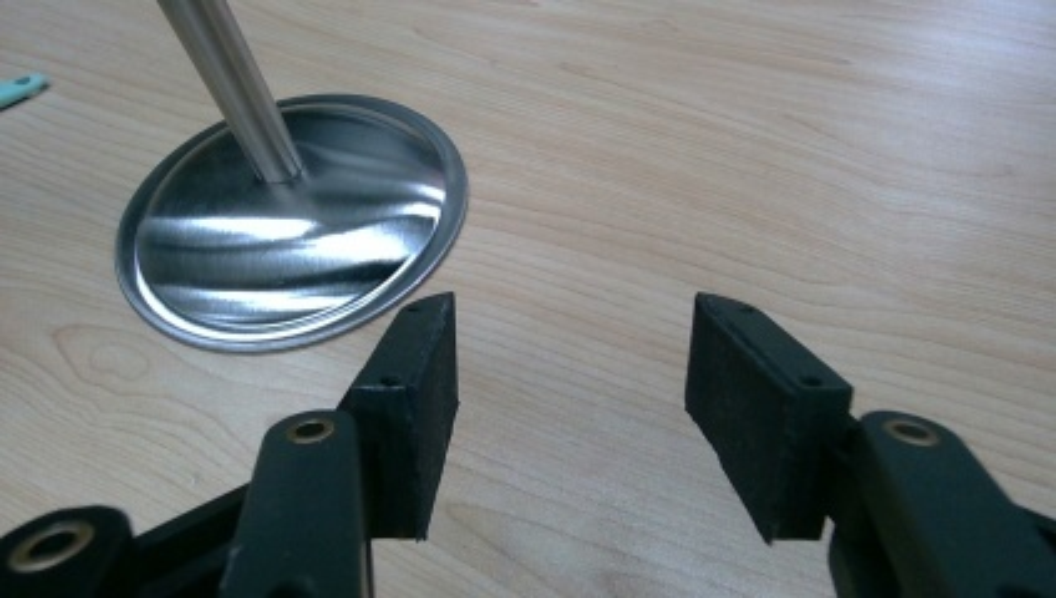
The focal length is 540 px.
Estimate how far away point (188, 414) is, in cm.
18.2
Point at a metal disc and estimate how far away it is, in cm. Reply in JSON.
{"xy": [262, 265], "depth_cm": 21.0}
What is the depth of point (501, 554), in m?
0.16
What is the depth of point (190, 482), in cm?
16.9
